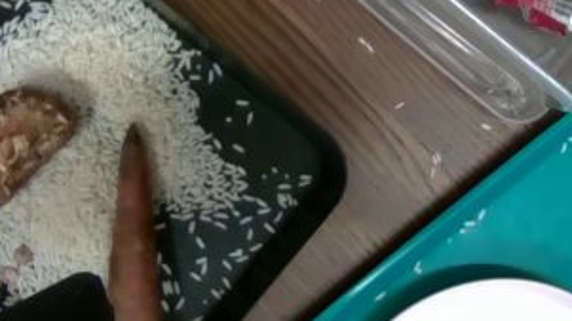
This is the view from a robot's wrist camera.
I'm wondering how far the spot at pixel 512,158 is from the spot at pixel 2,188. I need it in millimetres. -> 250 mm or so.
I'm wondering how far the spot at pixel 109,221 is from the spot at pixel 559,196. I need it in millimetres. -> 241 mm or so.
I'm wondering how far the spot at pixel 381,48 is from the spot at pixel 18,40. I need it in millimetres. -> 181 mm or so.
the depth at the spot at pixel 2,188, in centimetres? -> Approximately 31.6 cm.
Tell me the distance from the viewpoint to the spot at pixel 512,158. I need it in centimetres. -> 32.3 cm from the camera.
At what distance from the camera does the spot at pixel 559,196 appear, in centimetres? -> About 33.5 cm from the camera.
